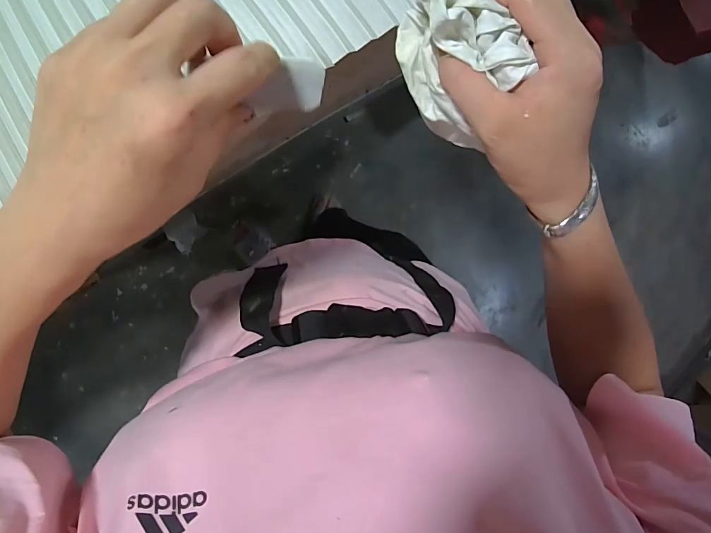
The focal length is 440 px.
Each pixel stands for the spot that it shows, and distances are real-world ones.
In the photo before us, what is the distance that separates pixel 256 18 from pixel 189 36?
107 mm

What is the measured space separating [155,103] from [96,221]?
5.2cm

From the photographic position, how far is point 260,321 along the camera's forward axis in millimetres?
329

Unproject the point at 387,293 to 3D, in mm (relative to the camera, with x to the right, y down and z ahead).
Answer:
(27, 23, 372)

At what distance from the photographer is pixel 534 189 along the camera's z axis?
0.206 meters

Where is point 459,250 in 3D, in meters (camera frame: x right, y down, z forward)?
(0.360, -0.053, 1.479)

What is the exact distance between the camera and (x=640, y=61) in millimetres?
1533

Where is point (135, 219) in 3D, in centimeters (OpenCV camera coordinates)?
(-8.3, -1.8, 14.9)

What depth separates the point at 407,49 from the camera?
0.693 ft

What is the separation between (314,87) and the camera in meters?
0.206

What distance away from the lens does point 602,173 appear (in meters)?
1.454

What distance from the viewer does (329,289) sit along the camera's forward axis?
14.25 inches

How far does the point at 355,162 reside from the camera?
1.350m

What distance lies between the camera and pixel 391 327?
0.326m
